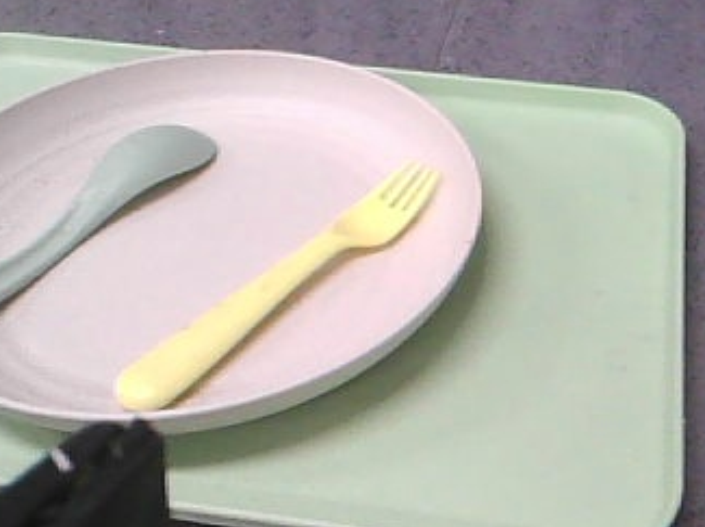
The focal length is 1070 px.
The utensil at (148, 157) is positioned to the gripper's left.
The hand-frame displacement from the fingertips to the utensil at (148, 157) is 0.15 meters left, 0.07 meters down and 0.33 meters forward.
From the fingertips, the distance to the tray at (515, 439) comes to 0.25 meters.
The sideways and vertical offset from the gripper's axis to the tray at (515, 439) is 0.01 meters right and 0.13 meters down.
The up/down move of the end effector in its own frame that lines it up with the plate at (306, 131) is 0.07 meters down.
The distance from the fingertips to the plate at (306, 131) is 0.39 meters.
